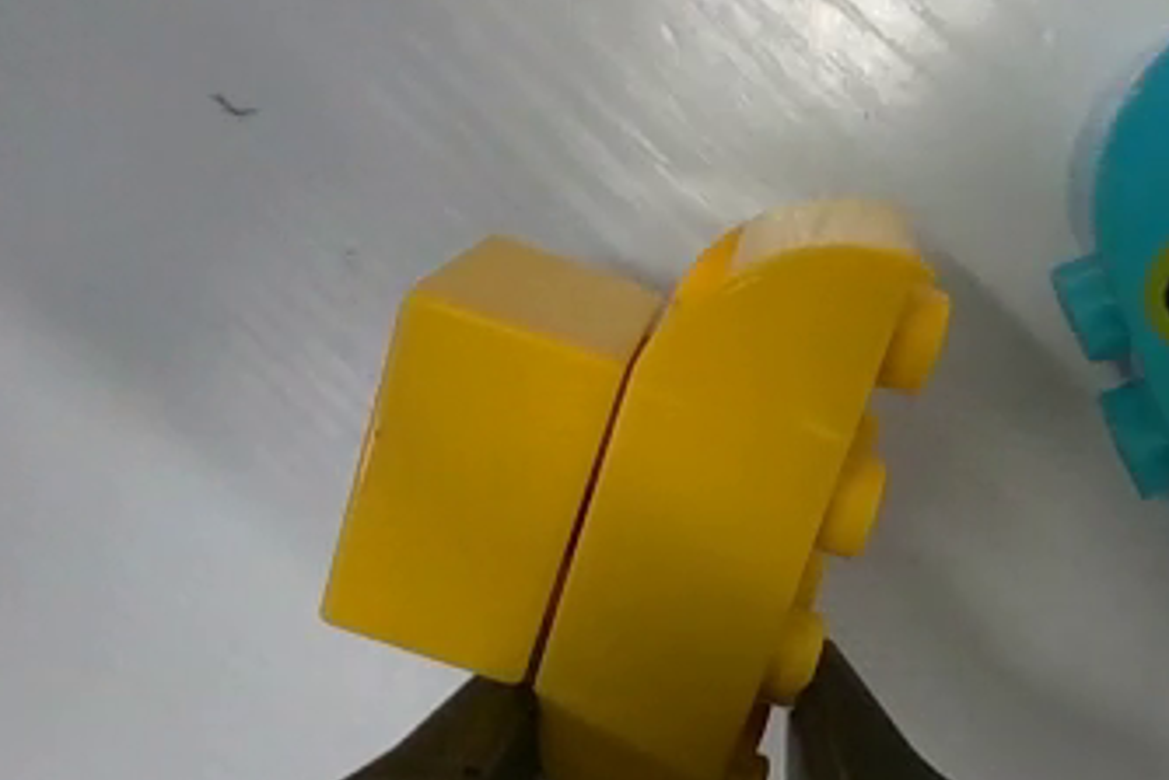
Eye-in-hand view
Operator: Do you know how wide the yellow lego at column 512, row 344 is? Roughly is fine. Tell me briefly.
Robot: I'd say 2 cm.
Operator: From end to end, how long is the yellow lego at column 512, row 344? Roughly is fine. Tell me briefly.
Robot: It's about 4 cm long.
